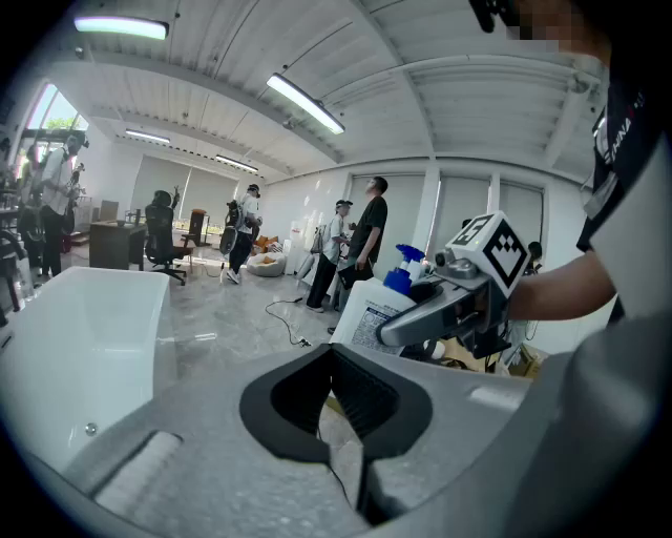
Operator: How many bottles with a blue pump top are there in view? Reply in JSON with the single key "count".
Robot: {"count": 1}
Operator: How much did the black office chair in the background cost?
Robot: I can't tell its price from the photo.
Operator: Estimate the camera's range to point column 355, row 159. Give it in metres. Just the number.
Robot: 2.82
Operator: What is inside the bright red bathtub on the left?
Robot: The bathtub is white, not red, and it looks empty.
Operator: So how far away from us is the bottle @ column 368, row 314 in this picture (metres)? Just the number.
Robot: 0.16
